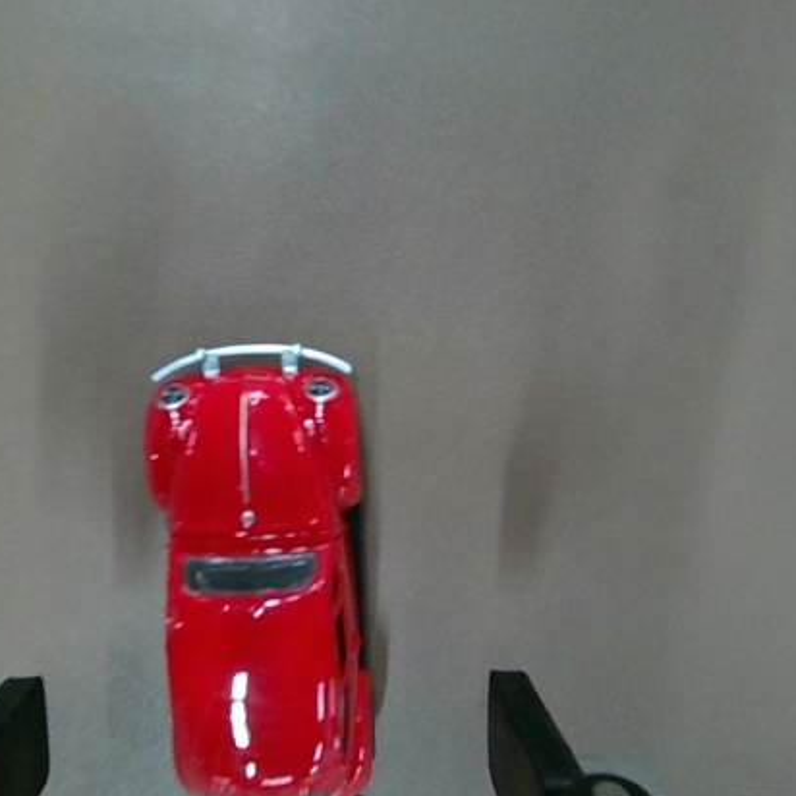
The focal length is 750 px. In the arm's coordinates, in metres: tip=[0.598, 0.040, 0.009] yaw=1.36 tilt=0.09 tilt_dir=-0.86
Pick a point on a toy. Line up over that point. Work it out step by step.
Toy: at (255, 594)
Spot straight below the gripper: (272, 689)
Gap right in the picture ~ -0.001 m
Gap up in the picture ~ 0.027 m
Picture right, in the arm's axes = (cos(yaw), sin(yaw)) = (cos(1.36), sin(1.36)) = (0.209, 0.978)
Picture up, in the arm's axes = (-sin(yaw), cos(yaw)) = (-0.978, 0.209)
Move = gap right * picture right + gap up * picture up = -0.001 * (0.209, 0.978) + 0.027 * (-0.978, 0.209) = (-0.027, 0.005) m
New position = tip + move = (0.598, 0.040) + (-0.027, 0.005) = (0.571, 0.045) m
Distance to move = sqrt((-0.027)**2 + 0.005**2) = 0.027 m
Already lined up (within 0.02 m)? 0.027 >= 0.02, so no
